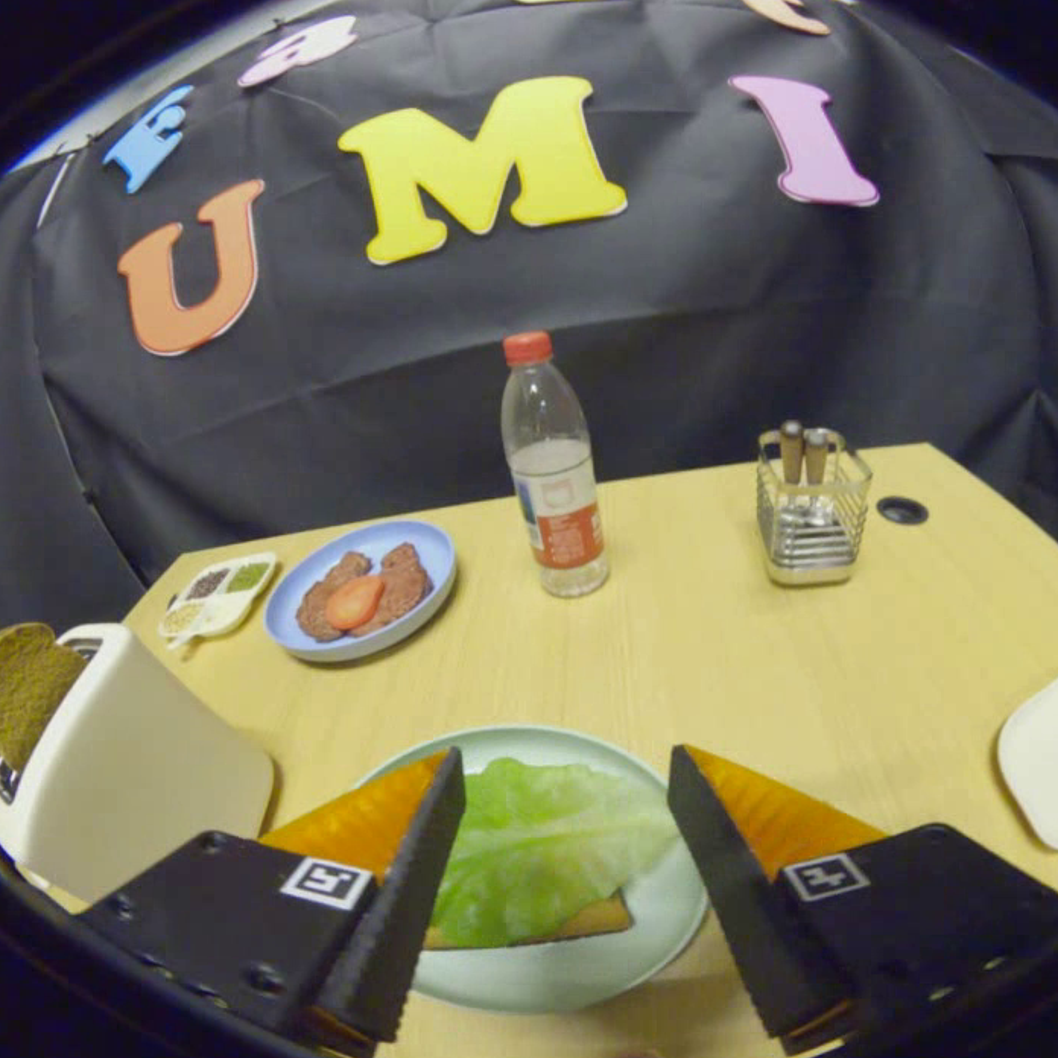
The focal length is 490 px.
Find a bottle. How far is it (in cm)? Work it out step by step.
Pixel: (544, 429)
Edges: (512, 474), (590, 453)
Apparent span = √((590 - 512)² + (474 - 453)²) = 81 px
Physical span ≈ 6.1 cm
Depth = focal length · physical span / apparent span = 490 · 6.1 / 81 = 36.9 cm
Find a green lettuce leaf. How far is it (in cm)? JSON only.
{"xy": [564, 824], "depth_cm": 21.4}
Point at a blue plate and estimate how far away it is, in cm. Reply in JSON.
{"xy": [376, 538], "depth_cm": 55.0}
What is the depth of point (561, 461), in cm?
35.4
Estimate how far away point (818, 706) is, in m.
0.270
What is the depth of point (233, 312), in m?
0.553
